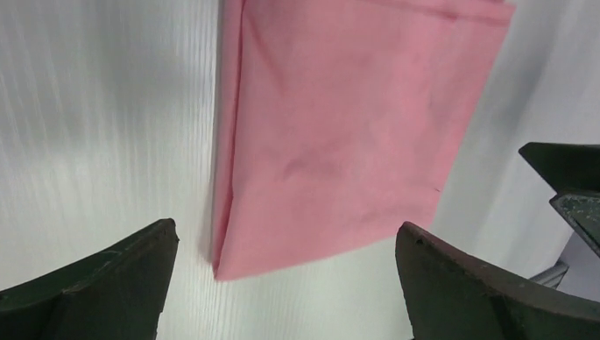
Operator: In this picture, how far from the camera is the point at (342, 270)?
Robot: 0.33m
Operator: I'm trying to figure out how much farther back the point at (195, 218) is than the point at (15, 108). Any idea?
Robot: 0.07m
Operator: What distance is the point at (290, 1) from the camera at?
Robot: 0.20m
